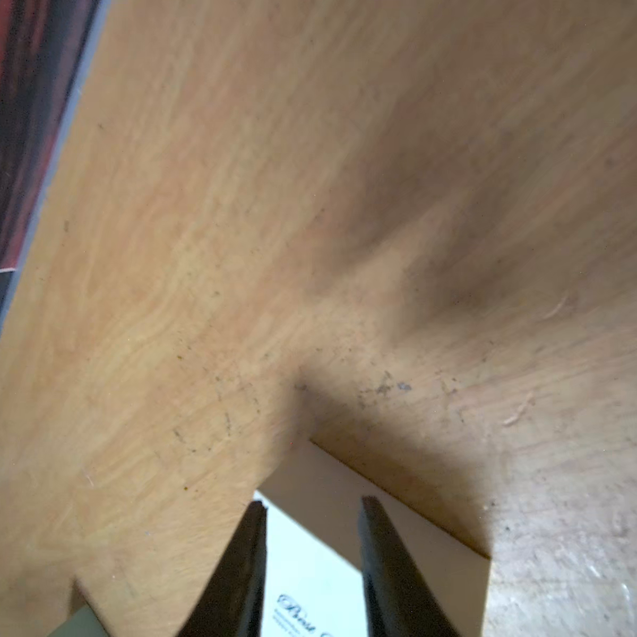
how far ahead along the gripper direction is the white box located at (310, 494)
(Unit: metres)
~0.028 m.
Follow the gripper's pointing line: does it get within 0.04 m of the white box located at (310, 494)?
Yes.
